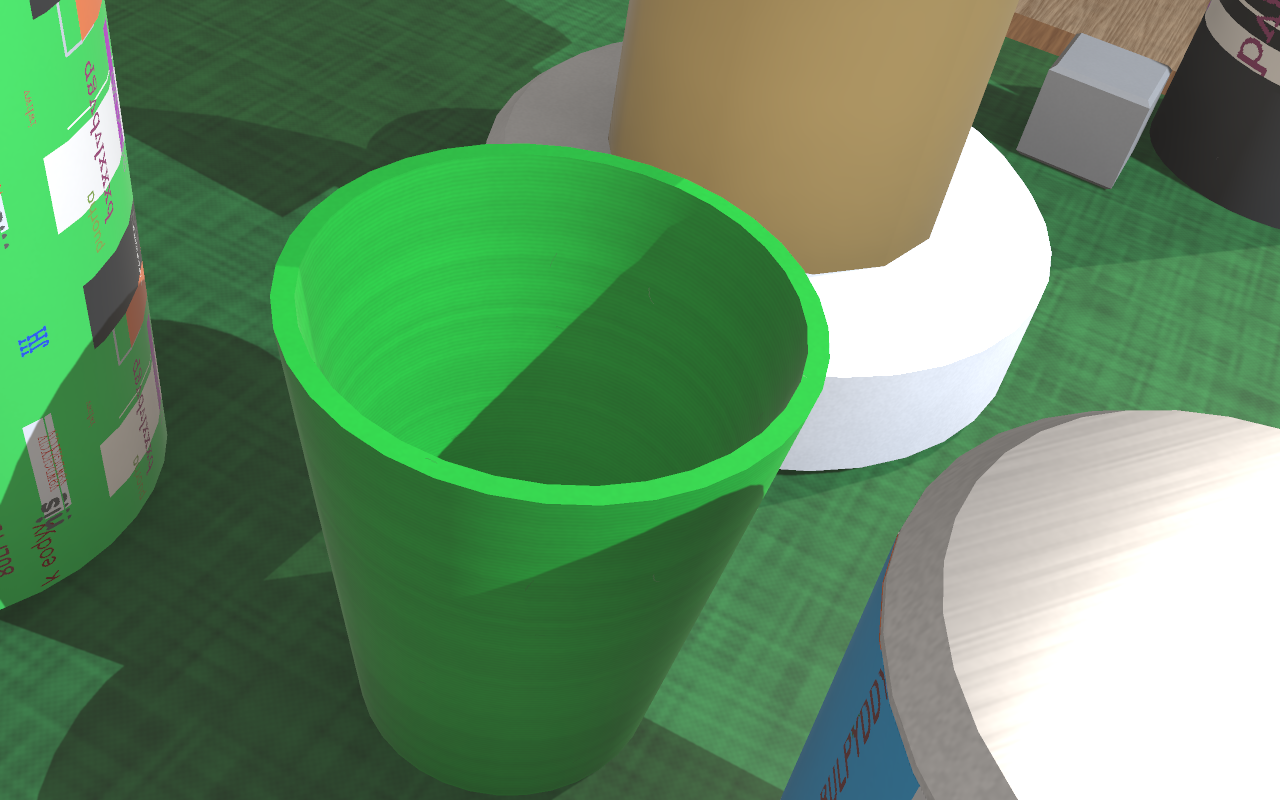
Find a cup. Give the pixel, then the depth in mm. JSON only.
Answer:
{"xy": [543, 381], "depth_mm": 220}

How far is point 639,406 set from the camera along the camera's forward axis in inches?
8.52

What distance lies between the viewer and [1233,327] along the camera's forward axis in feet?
1.112

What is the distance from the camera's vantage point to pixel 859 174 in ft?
0.828

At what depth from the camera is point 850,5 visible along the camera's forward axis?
0.227 meters

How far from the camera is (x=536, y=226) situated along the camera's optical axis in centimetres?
20.2

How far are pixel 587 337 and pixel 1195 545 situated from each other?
0.380 feet

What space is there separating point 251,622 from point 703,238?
106mm

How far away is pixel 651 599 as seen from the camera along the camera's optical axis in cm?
16.8

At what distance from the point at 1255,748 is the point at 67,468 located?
0.582ft

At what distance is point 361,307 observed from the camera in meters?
0.190

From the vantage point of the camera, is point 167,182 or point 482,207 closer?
point 482,207

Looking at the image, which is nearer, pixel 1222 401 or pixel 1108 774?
pixel 1108 774

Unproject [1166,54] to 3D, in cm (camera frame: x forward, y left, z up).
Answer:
(232.7, -96.1, 63.1)

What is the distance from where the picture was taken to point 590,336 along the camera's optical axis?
21.4 cm

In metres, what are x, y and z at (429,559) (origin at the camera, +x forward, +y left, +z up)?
(0.158, 0.026, -0.020)

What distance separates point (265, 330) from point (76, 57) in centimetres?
11.2

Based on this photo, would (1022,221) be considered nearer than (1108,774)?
No
